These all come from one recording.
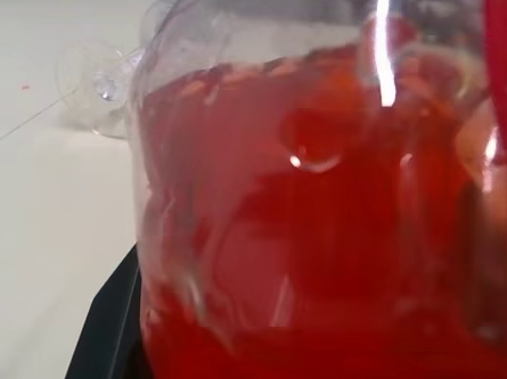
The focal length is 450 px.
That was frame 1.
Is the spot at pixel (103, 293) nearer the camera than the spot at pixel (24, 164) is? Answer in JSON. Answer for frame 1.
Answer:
{"value": true}
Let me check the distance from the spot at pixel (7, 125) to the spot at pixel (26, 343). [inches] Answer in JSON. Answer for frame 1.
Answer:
{"value_in": 7.5}
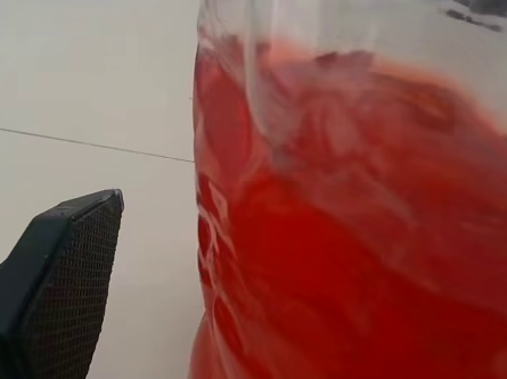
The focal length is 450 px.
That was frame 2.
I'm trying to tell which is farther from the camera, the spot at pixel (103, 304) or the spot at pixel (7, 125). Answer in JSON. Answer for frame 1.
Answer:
{"value": "spot at pixel (7, 125)"}
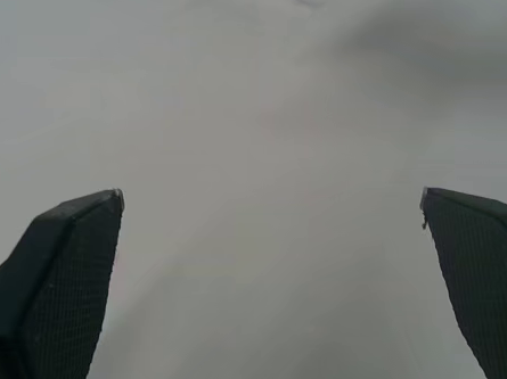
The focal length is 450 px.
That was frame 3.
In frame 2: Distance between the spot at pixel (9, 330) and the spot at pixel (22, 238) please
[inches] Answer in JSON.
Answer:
{"value_in": 0.7}
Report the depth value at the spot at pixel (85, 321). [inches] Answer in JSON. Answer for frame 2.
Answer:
{"value_in": 3.0}
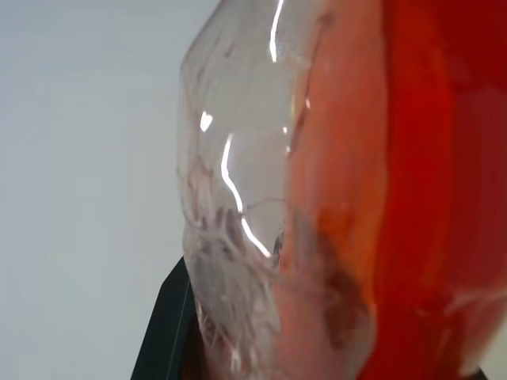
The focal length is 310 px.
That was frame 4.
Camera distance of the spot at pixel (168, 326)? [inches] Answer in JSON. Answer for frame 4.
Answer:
{"value_in": 2.5}
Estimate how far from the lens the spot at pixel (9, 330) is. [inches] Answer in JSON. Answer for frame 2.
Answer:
{"value_in": 2.3}
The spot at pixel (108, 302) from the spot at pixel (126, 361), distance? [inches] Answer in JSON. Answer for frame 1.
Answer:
{"value_in": 0.4}
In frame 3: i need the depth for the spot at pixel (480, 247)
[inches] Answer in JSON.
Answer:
{"value_in": 3.2}
